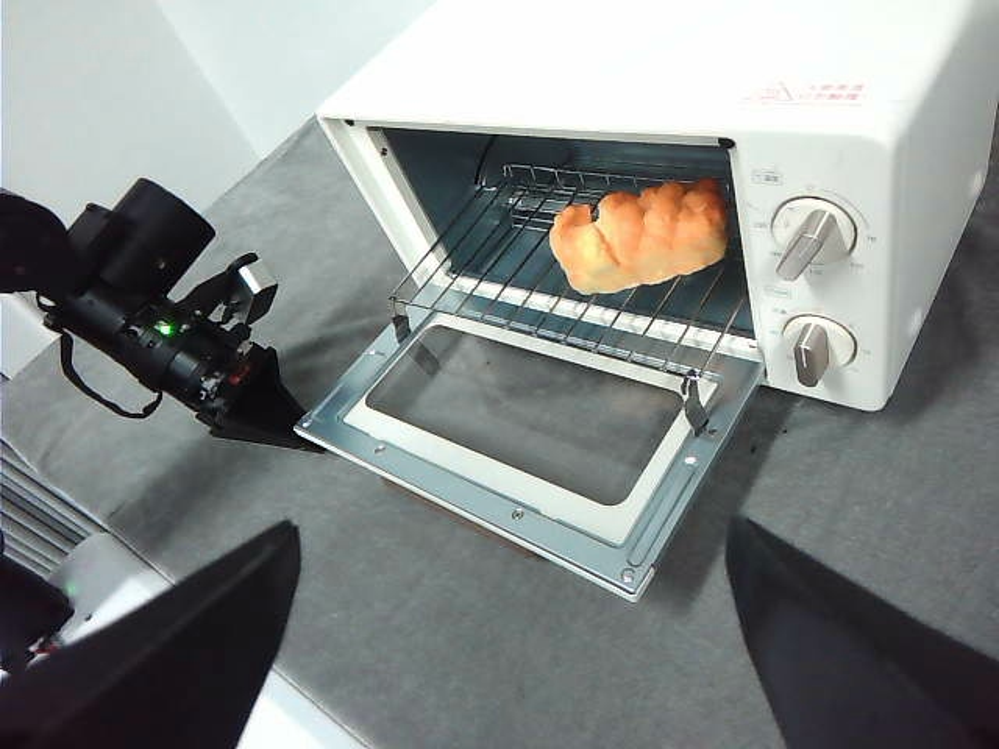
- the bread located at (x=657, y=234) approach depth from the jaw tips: 308 millimetres.
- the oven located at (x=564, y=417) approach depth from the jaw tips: 349 millimetres.
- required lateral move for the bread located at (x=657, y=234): Right.
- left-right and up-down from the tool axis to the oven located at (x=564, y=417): Right by 37 millimetres / down by 138 millimetres.
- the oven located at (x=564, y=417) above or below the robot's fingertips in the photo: Above.
